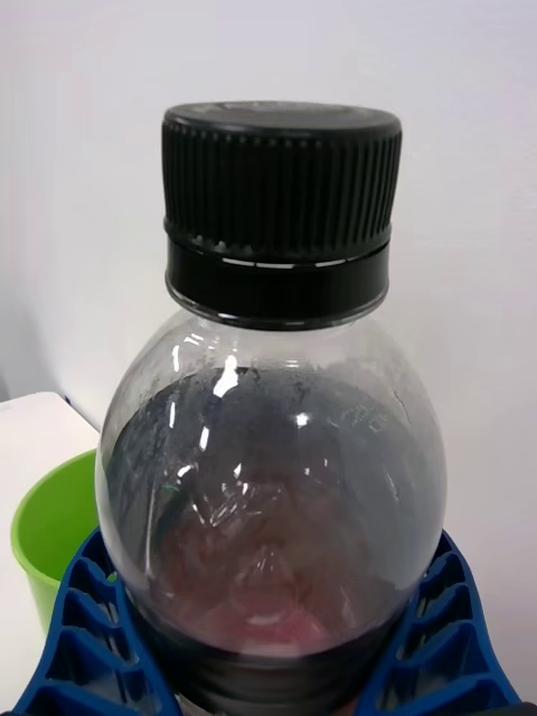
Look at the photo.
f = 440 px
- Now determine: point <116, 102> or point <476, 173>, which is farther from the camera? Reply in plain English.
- Point <116, 102> is deeper.
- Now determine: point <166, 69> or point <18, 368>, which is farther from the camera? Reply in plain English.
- Point <18, 368> is deeper.
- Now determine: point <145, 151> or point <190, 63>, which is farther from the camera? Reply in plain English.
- Point <145, 151> is deeper.
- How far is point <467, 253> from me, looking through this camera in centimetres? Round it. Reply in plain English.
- Maybe 28 cm.
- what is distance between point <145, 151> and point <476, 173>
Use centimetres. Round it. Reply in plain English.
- It comes to 37 cm.
